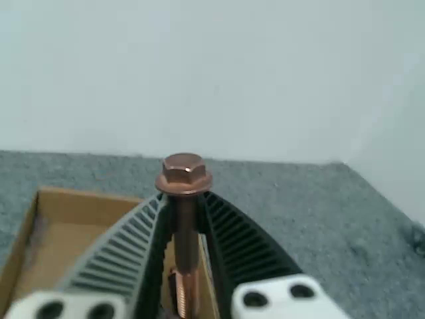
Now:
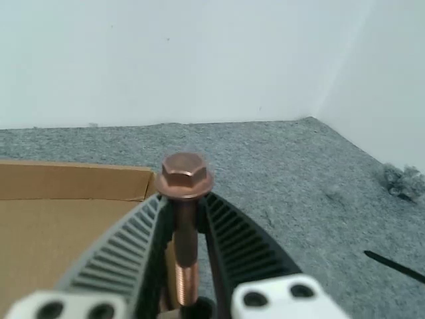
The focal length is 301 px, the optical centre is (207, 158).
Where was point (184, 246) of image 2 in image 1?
on the gripper
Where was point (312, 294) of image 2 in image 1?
on the gripper
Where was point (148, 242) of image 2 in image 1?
on the gripper
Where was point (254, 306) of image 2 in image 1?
on the gripper
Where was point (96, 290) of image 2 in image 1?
on the gripper
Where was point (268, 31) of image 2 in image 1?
[308, 82]
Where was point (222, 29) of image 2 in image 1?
[264, 79]
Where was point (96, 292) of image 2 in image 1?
on the gripper
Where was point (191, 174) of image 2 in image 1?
moved
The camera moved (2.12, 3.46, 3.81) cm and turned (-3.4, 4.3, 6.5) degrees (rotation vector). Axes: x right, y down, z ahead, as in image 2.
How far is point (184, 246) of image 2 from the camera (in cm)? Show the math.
In image 1: it moves with the camera, so can't triangulate
Depth ≈ 13.5 cm
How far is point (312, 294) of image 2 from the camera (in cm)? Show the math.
In image 1: it moves with the camera, so can't triangulate
Depth ≈ 7.7 cm
